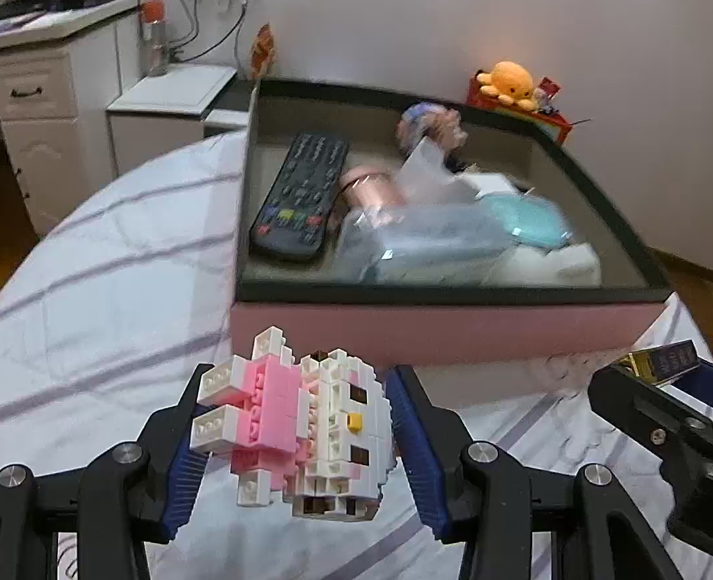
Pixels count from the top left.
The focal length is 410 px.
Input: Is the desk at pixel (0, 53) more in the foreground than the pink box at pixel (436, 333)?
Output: No
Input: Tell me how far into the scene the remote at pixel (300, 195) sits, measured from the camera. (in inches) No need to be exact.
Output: 10
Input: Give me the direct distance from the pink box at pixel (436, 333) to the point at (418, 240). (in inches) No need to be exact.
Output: 2
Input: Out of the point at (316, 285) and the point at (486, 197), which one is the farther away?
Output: point at (486, 197)
